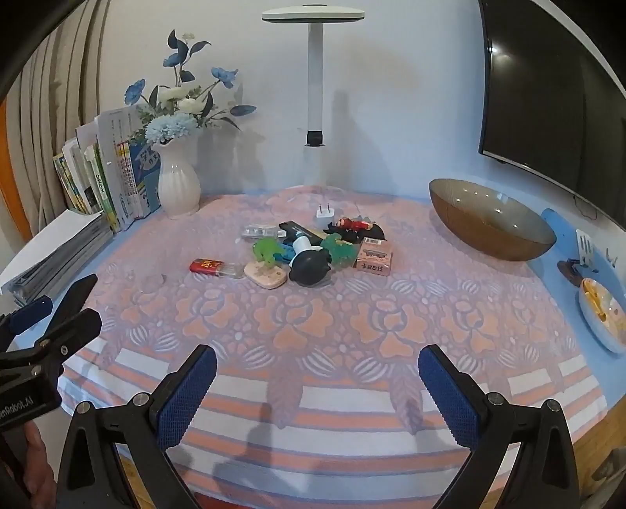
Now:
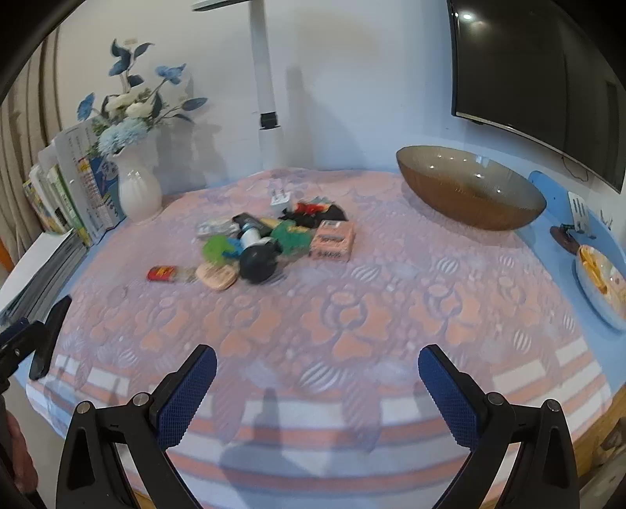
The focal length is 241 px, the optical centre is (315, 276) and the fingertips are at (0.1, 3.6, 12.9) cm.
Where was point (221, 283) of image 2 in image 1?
[272, 282]
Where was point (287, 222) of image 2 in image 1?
[334, 235]
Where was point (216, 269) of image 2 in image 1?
[267, 269]
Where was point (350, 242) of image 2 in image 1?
[390, 259]
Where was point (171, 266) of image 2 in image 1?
[216, 260]
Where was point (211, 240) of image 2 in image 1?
[259, 242]
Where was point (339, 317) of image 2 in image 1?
[384, 321]
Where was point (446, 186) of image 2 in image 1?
[470, 218]
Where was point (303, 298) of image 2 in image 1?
[350, 303]
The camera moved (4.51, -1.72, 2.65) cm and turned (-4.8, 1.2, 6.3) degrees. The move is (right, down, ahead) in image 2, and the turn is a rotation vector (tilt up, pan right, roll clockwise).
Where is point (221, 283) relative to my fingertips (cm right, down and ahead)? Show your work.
Same point in image 1: (272, 282)
Lens distortion: too large to triangulate
Depth by eye ≈ 23.6 cm
Right of the camera ≈ -9.7 cm
Down from the camera ≈ 0.7 cm
Offset = (right, down, depth) − fingertips = (-9.7, 0.7, 23.6) − (0.1, 3.6, 12.9) = (-9.8, -2.9, 10.7) cm
Between the fingers? no
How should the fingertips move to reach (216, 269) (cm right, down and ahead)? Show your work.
Same point in image 1: (267, 269)
Lens distortion: too large to triangulate
Depth by eye ≈ 25.1 cm
Right of the camera ≈ -11.0 cm
Down from the camera ≈ -0.7 cm
Offset = (right, down, depth) − fingertips = (-11.0, -0.7, 25.1) − (0.1, 3.6, 12.9) = (-11.1, -4.3, 12.2) cm
Between the fingers? no
